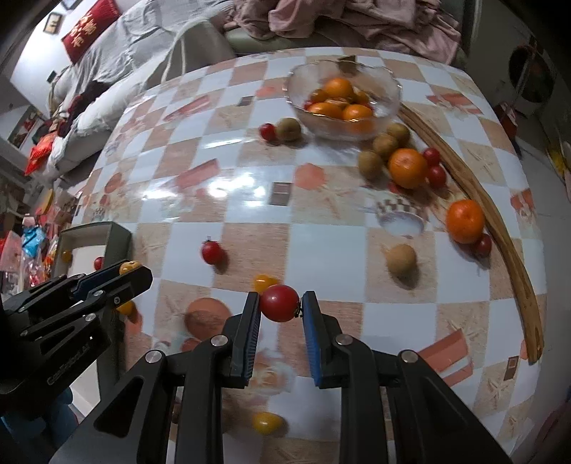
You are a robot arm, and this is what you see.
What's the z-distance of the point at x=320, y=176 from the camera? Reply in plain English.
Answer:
Looking through the camera, the point at x=320, y=176 is about 20.1 cm away.
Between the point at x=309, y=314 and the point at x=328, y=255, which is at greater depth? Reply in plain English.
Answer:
Between the point at x=309, y=314 and the point at x=328, y=255, the object deeper in the scene is the point at x=328, y=255.
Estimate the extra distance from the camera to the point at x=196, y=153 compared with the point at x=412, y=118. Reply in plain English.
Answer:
From the viewpoint, the point at x=196, y=153 is farther than the point at x=412, y=118 by approximately 6.0 cm.
